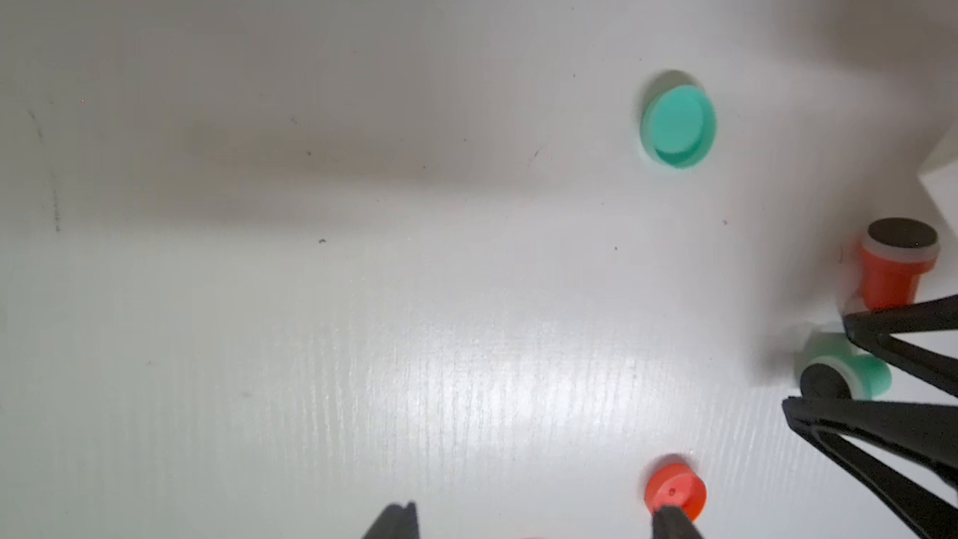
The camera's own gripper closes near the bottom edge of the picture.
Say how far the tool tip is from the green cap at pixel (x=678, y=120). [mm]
134 mm
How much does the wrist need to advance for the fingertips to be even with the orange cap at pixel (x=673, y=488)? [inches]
3.3 in
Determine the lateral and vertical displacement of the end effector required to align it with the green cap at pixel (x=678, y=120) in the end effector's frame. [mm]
51 mm to the right / 52 mm up
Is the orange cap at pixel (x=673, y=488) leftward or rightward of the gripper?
Right
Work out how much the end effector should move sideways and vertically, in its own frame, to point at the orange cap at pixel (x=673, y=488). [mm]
61 mm to the right / 92 mm down
